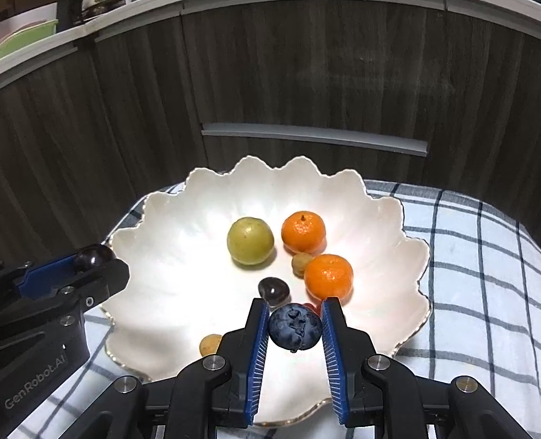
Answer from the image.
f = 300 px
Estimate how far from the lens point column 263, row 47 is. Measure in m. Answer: Roughly 0.585 m.
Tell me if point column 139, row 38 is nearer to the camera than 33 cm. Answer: no
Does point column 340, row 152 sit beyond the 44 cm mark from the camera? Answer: yes
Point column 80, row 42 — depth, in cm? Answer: Around 65.8 cm.
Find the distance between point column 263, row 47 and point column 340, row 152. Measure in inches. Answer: It's about 12.2 in.
